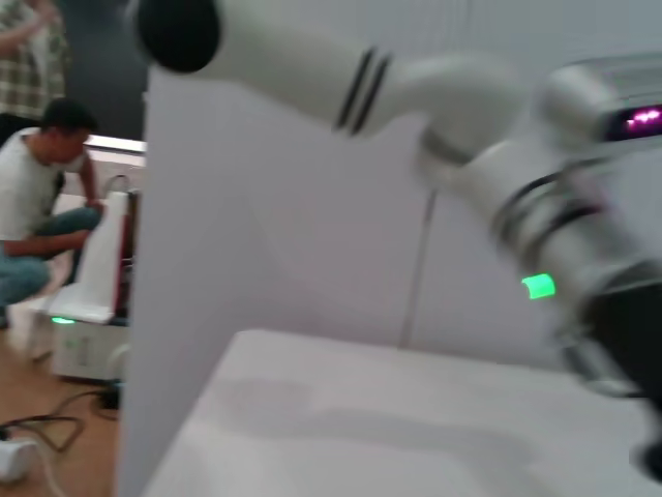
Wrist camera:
Along the viewing direction, how far away is pixel [409, 472]? I need it in centimetres. Leave out the unit.
46.9
How far is pixel [316, 273] from me, looking through this camera? I need it in centimetres. Leave out the unit.
75.5
From where this photo was taken, how far away is pixel [339, 357]? I need it in centimetres. Leave out the unit.
67.6
What distance separates pixel [635, 229] from the camera? I need it in centimetres. Leave out the unit.
73.6
What's the camera depth reading for pixel [380, 334]? I need it in centimetres. Leave out the unit.
76.4
What's the camera depth reading for pixel [307, 449]? I need it in centimetres. Leave out the unit.
47.9
Calculate the distance from pixel [380, 334] to pixel [307, 449]. I need it in centimetres. Leave out the unit.
29.8
